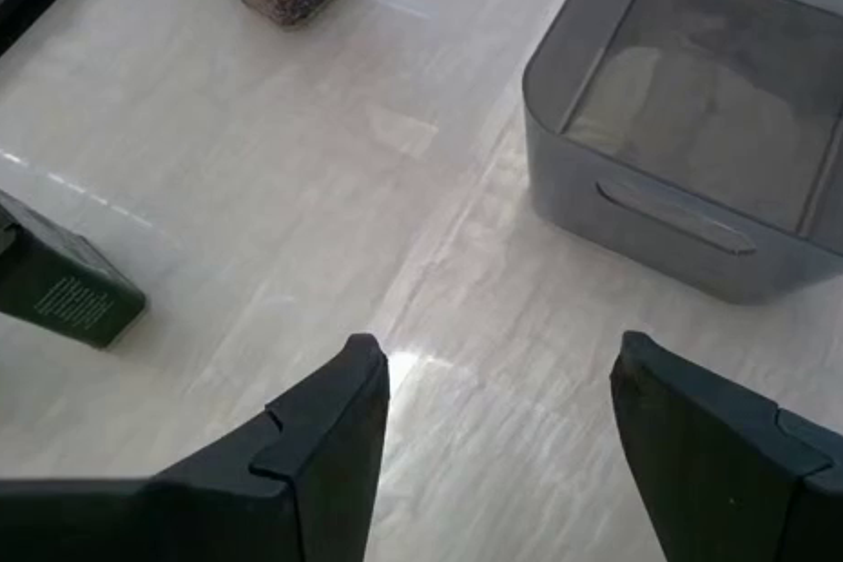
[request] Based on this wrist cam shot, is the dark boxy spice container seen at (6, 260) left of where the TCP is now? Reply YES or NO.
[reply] YES
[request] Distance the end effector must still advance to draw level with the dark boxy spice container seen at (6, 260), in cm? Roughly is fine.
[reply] Around 9 cm
